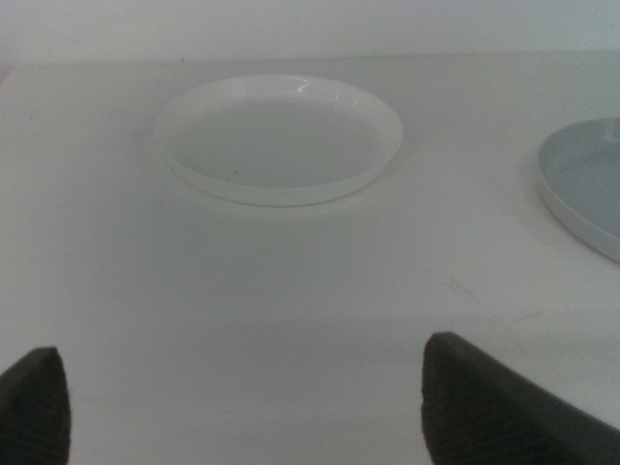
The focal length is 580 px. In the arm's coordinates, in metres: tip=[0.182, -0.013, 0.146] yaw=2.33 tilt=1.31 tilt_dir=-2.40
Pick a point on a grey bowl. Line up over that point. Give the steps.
Grey bowl: pixel (599, 181)
Where the gripper would land: below the picture
Error right in the picture ~ 0.253 m
Error up in the picture ~ 0.267 m
Picture right, in the arm's axes = (cos(yaw), sin(yaw)) = (cos(2.33), sin(2.33)) = (-0.688, 0.725)
Picture up, in the arm's axes = (-sin(yaw), cos(yaw)) = (-0.725, -0.688)
Move = error right * picture right + error up * picture up = 0.253 * (-0.688, 0.725) + 0.267 * (-0.725, -0.688) = (-0.368, 0.000) m
Target = tip + move = (0.182, -0.013) + (-0.368, 0.000) = (-0.186, -0.013) m
Length of the move = sqrt((-0.368)**2 + 0.000**2) = 0.368 m
Lined up before the move (within 0.02 m)? 0.368 >= 0.02, so no
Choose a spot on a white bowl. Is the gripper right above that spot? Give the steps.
White bowl: pixel (278, 136)
Where the gripper would land: below the picture
Error right in the picture ~ 0.040 m
Error up in the picture ~ 0.344 m
Picture right, in the arm's axes = (cos(yaw), sin(yaw)) = (cos(2.33), sin(2.33)) = (-0.688, 0.725)
Picture up, in the arm's axes = (-sin(yaw), cos(yaw)) = (-0.725, -0.688)
Move = error right * picture right + error up * picture up = 0.040 * (-0.688, 0.725) + 0.344 * (-0.725, -0.688) = (-0.277, -0.208) m
Target = tip + move = (0.182, -0.013) + (-0.277, -0.208) = (-0.095, -0.221) m
Length of the move = sqrt((-0.277)**2 + (-0.208)**2) = 0.346 m
Lined up (within 0.02 m)? 0.346 >= 0.02, so no
